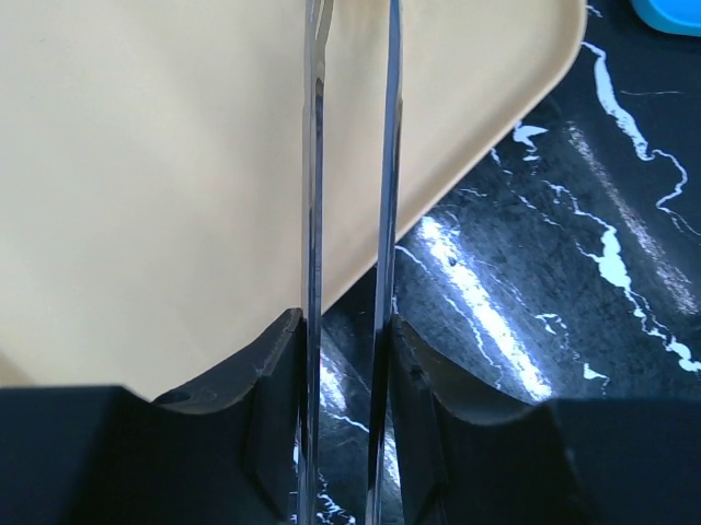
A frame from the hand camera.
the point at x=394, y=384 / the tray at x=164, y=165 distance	14.2 cm.
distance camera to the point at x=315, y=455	21.4 cm.
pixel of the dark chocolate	No dark chocolate visible.
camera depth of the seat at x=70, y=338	No seat in view.
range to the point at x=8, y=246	20.3 cm.
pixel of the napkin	Not in view.
